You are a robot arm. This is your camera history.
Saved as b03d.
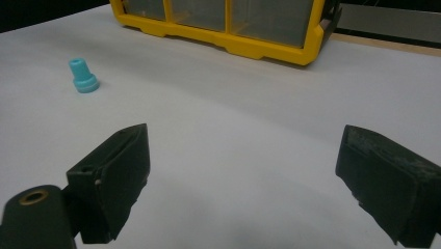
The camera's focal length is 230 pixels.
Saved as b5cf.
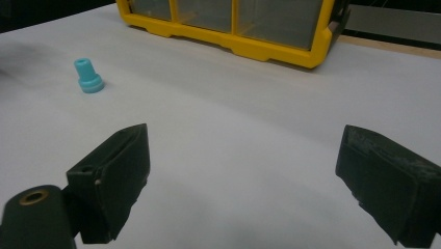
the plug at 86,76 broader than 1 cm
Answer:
yes
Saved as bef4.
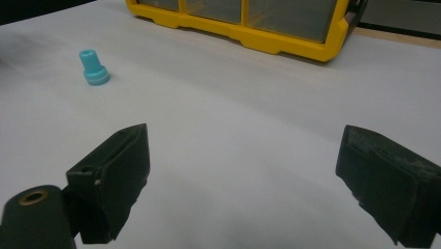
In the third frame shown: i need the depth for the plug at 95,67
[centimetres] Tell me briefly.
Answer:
Looks like 26.1 cm.
